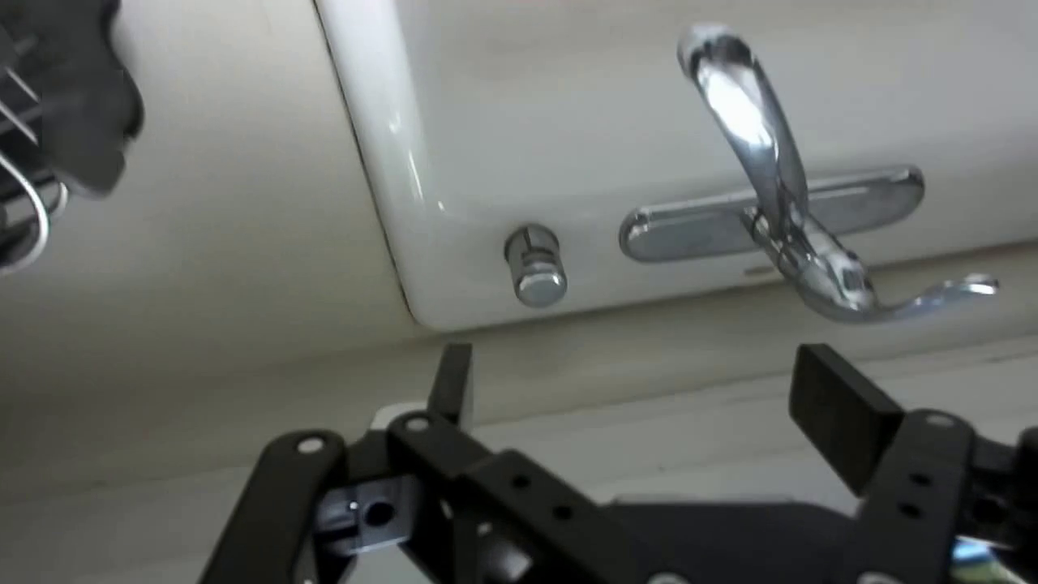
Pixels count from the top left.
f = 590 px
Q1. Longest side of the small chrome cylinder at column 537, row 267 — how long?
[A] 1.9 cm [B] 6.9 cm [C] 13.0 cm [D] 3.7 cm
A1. [B]

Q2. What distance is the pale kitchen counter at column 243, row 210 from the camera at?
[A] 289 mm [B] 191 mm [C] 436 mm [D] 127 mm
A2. [C]

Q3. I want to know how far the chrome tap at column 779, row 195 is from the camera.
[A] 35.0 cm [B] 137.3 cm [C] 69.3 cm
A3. [A]

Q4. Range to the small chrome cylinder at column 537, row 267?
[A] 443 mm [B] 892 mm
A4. [A]

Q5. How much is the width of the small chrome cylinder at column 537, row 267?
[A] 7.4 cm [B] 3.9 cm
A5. [B]

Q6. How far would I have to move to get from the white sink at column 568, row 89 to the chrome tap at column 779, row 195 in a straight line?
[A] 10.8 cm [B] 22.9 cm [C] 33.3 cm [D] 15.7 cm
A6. [D]

